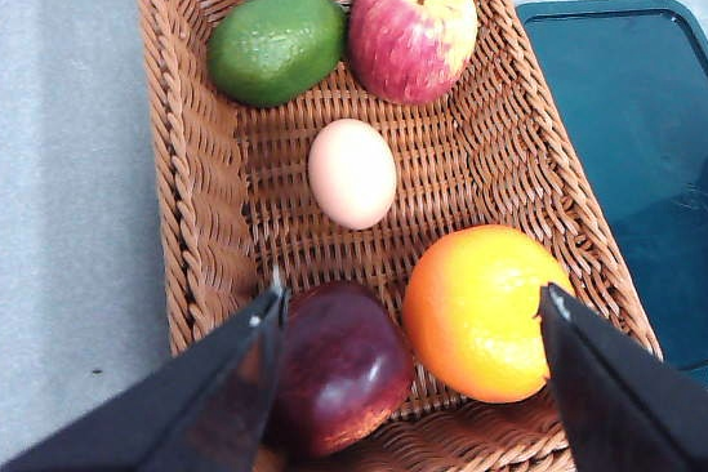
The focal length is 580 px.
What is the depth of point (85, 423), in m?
0.077
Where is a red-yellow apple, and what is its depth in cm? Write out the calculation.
Location: (412, 30)
Edge pixels: (350, 27), (475, 40)
Span in the image = √((475 - 350)² + (40 - 27)²) = 126 px
True span ≈ 6.7 cm
Depth = focal length · true span / span in the image = 580 · 6.7 / 126 = 30.8 cm
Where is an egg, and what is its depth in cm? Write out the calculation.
Location: (352, 169)
Edge pixels: (352, 119), (352, 228)
Span in the image = 228 - 119 = 109 px
True span ≈ 5.7 cm
Depth = focal length · true span / span in the image = 580 · 5.7 / 109 = 30.3 cm
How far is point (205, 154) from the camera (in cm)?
27.2
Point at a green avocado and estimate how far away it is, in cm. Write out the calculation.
Location: (280, 40)
Edge pixels: (214, 83), (338, 6)
Span in the image = √((338 - 214)² + (83 - 6)²) = 146 px
True span ≈ 7.7 cm
Depth = focal length · true span / span in the image = 580 · 7.7 / 146 = 30.6 cm
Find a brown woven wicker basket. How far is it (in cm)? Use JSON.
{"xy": [484, 155], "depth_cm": 33.9}
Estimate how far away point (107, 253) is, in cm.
28.7
